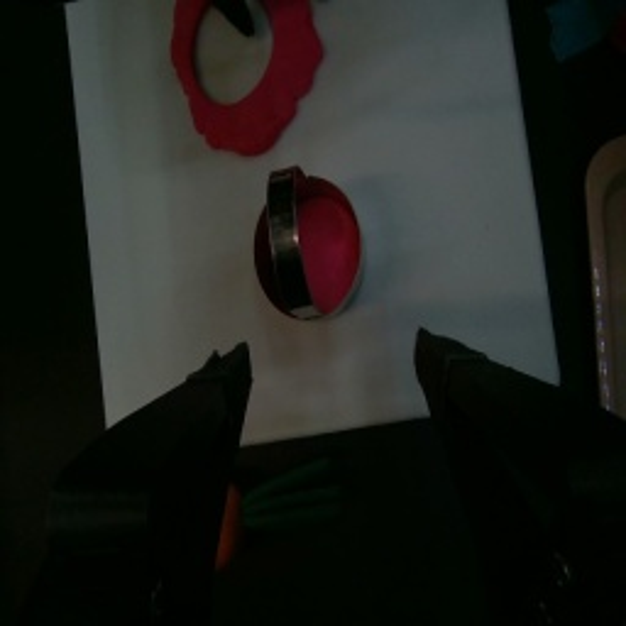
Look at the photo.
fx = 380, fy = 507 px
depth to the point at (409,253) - 213 mm
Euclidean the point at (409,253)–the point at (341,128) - 68 mm
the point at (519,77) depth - 203 mm
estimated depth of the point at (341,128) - 224 mm
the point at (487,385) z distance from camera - 98 mm
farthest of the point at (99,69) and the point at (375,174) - The point at (99,69)
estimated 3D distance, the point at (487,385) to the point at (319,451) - 138 mm
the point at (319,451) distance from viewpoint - 222 mm
